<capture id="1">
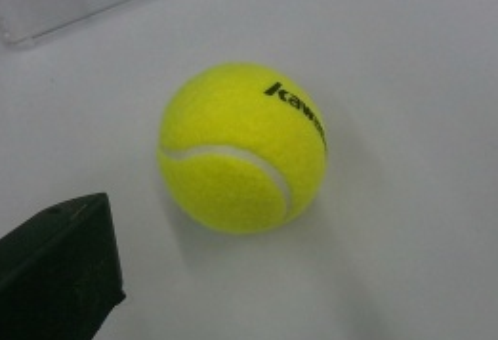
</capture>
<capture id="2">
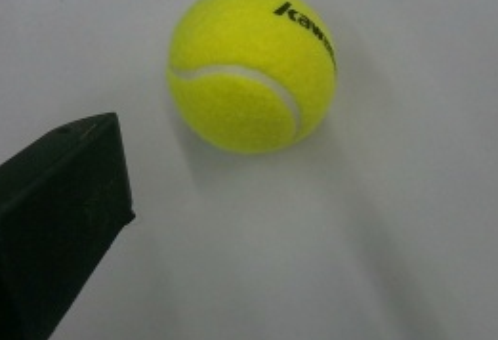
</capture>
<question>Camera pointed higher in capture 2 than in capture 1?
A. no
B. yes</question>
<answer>A</answer>
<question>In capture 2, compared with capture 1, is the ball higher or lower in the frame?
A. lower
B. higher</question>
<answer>B</answer>
